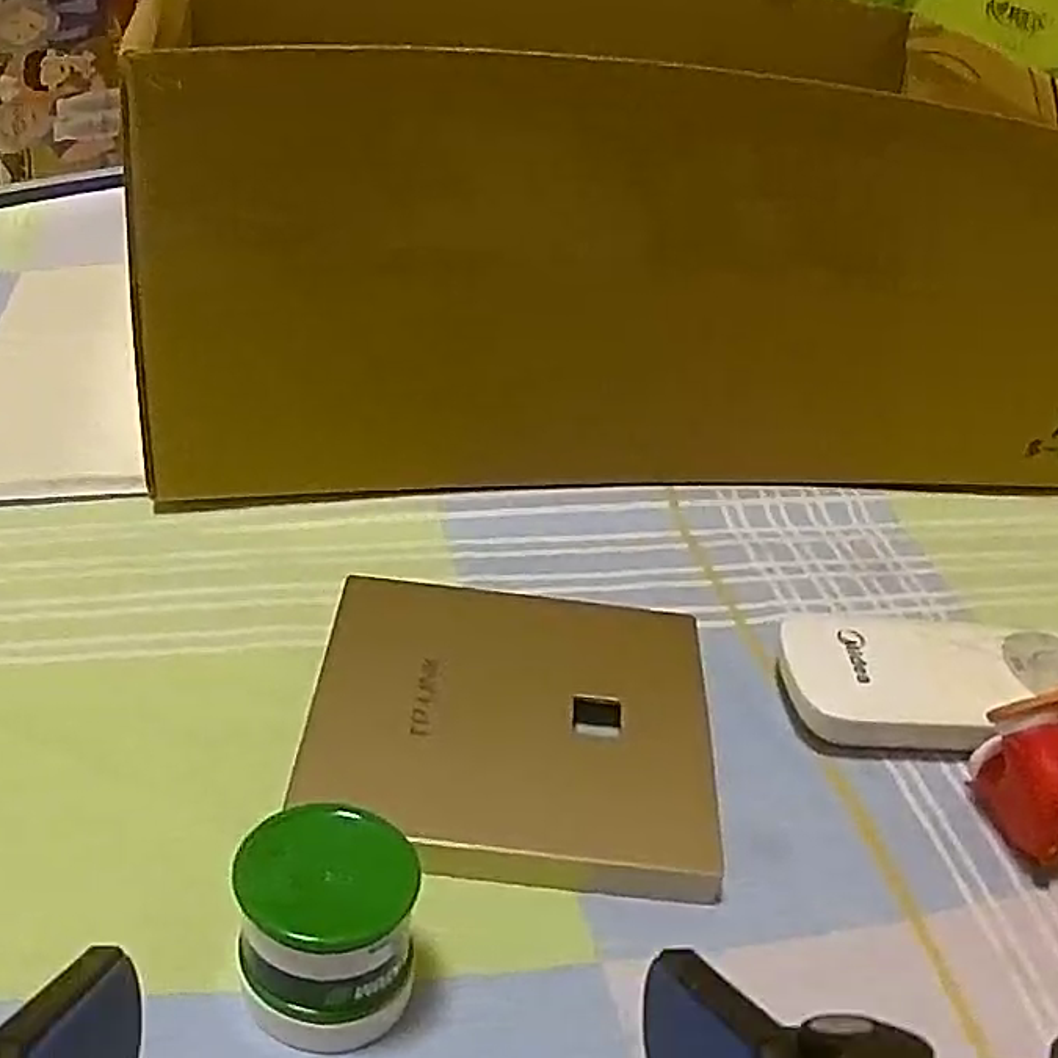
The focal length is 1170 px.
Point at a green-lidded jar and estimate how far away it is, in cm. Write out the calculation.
Pixel: (325, 876)
Edges: (326, 804), (326, 1052)
Apparent span = 1052 - 804 = 248 px
Actual span ≈ 4.3 cm
Depth = focal length * actual span / apparent span = 1170 * 4.3 / 248 = 20.3 cm
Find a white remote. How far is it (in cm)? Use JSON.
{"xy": [916, 685], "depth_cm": 25.5}
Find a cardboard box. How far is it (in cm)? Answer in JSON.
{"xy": [464, 218], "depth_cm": 27.1}
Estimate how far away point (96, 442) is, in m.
0.345
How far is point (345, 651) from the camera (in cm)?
26.4
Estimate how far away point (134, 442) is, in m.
0.347
